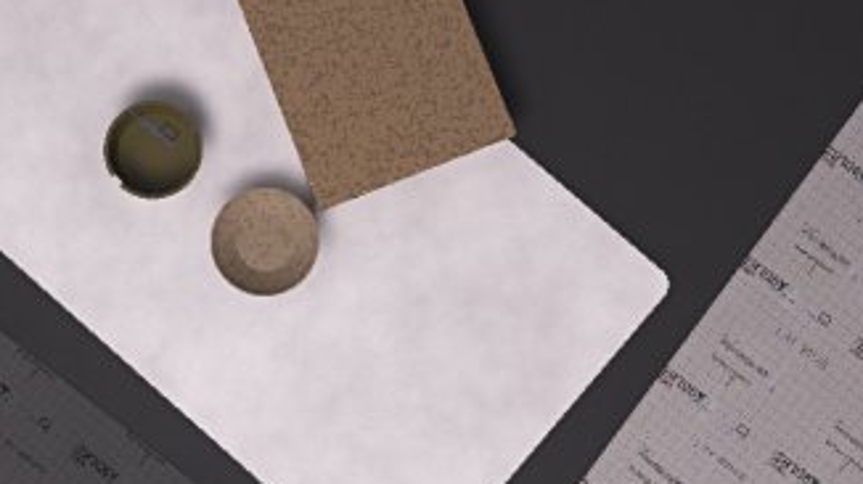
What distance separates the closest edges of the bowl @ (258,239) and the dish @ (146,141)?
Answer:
3.2 centimetres.
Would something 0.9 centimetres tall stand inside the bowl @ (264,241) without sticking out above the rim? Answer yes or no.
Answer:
Yes.
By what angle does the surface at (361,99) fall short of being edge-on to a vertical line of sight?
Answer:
90°.
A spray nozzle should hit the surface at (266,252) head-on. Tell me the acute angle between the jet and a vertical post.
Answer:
0°.
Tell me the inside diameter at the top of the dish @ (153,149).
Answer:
7.2 centimetres.
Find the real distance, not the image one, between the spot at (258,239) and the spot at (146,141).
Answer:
12.2 centimetres.
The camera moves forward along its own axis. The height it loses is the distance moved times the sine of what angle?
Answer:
86°.
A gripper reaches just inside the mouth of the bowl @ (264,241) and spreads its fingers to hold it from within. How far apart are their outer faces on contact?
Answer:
8.5 centimetres.
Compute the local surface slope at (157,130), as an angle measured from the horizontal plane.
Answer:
1°.
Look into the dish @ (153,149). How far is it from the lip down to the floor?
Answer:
2.7 centimetres.
